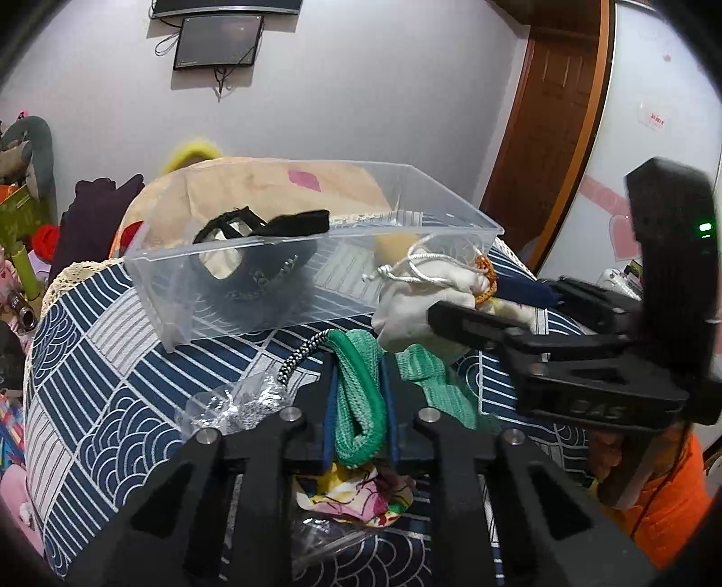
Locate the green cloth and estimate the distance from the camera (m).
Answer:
(361,397), 0.094 m

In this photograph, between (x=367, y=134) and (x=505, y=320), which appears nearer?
(x=505, y=320)

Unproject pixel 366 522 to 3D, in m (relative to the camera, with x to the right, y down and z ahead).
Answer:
(0.002, 0.082, 0.074)

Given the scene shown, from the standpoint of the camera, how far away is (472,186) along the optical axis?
6.983 feet

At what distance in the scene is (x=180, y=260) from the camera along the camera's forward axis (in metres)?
0.117

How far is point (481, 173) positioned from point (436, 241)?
92.71 inches

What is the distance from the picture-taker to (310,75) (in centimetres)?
109.4

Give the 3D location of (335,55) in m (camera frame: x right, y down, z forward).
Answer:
(-0.136, -1.242, 1.061)

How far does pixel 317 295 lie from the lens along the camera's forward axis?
6.84 inches

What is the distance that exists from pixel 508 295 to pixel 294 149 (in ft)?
4.869

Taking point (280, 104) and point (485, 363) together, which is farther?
point (280, 104)

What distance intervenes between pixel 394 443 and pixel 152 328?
19.0cm

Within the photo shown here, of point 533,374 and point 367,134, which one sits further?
point 367,134

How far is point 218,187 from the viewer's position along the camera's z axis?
9.31 inches

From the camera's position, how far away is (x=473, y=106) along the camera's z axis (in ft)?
5.238

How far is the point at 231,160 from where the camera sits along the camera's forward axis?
63.2 centimetres

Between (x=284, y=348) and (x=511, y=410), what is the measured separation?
0.159 metres

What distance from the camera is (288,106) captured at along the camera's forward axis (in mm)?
1168
